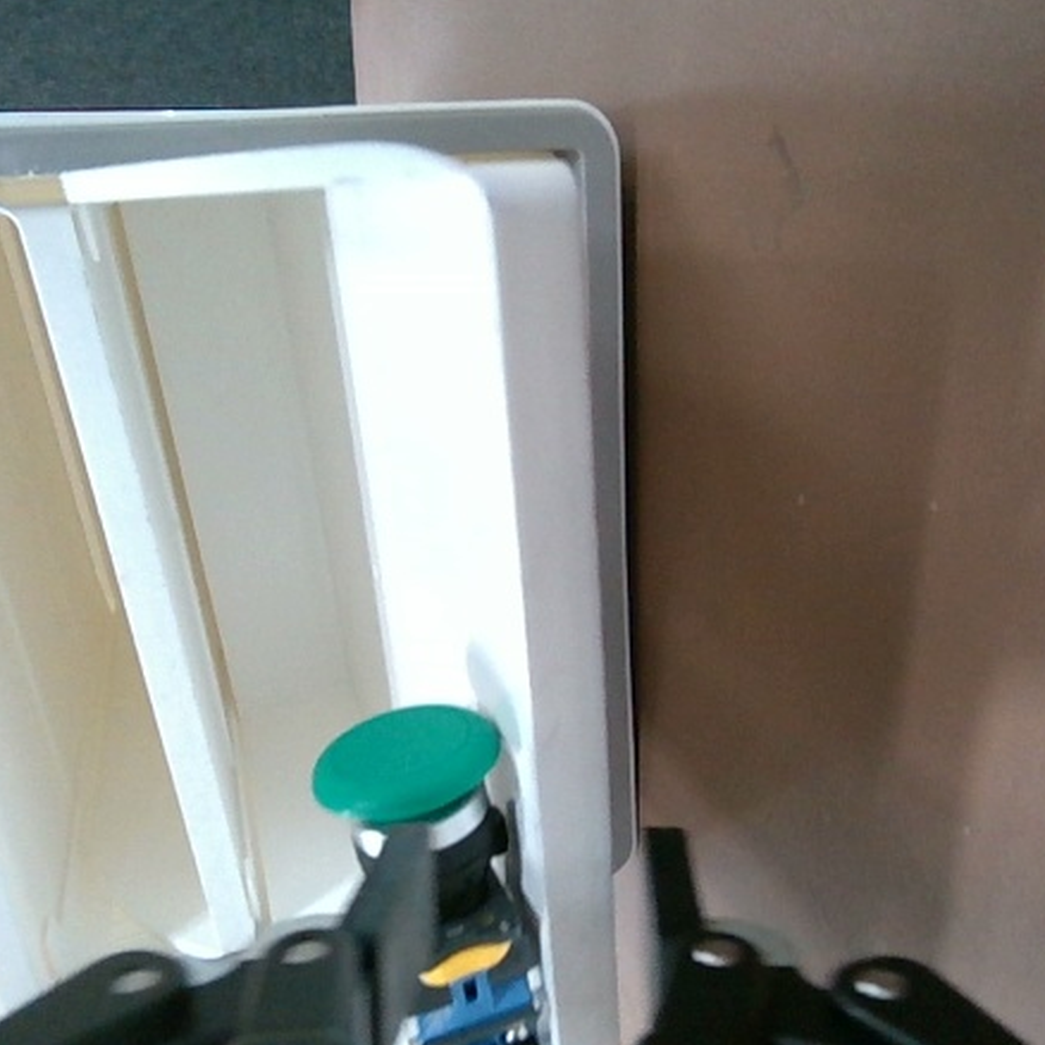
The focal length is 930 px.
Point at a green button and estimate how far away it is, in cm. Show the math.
Location: (409, 764)
Endpoints: (314, 781), (500, 748)
Size in pixels = √((500 - 314)² + (781 - 748)²) = 189 px
Physical size ≈ 3.9 cm
Distance = focal length · physical size / size in pixels = 930 · 3.9 / 189 = 19.2 cm
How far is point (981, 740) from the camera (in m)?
0.18
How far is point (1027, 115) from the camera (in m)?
0.14
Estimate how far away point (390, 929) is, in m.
0.14
